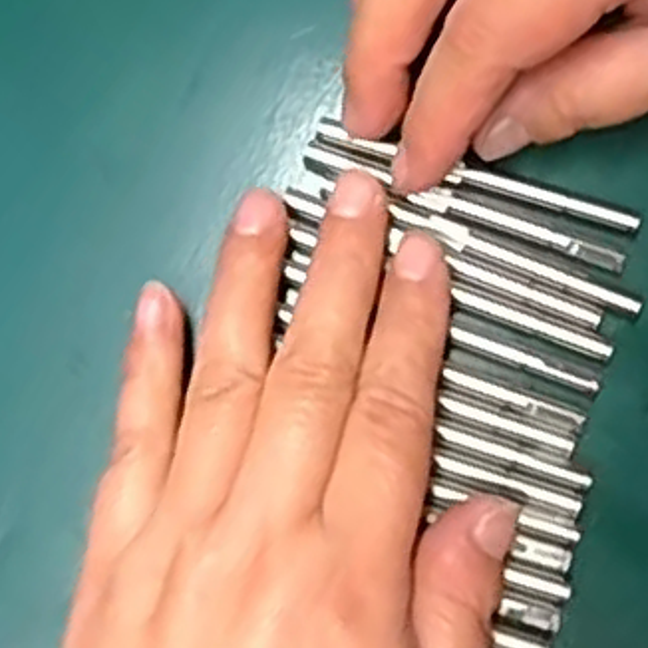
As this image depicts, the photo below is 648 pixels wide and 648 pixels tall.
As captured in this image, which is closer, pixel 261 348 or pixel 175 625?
pixel 175 625

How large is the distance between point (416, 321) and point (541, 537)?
2.18 inches

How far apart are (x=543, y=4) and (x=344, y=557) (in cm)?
11.5

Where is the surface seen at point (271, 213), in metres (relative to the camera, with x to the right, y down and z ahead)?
(-0.012, -0.026, 0.256)

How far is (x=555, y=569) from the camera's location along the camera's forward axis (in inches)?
9.82

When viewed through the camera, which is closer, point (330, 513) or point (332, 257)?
point (330, 513)

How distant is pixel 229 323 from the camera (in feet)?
0.803

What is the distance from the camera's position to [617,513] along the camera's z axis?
0.834ft

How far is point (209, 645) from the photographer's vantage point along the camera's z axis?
0.213 metres

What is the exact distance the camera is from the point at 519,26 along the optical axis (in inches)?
8.61

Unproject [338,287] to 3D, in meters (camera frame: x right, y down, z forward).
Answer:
(0.003, -0.008, 0.242)

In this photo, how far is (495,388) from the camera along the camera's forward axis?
256 mm

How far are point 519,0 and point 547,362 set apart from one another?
0.083 metres

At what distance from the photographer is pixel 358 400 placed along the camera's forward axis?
235 mm

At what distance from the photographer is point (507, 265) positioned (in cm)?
25.9

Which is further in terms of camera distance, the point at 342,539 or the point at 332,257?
the point at 332,257

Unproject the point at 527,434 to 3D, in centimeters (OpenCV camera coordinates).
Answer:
(4.6, 2.4, 25.4)

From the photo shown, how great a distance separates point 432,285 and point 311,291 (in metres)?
0.027

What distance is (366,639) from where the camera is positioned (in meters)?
0.216

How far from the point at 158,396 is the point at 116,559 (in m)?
0.035
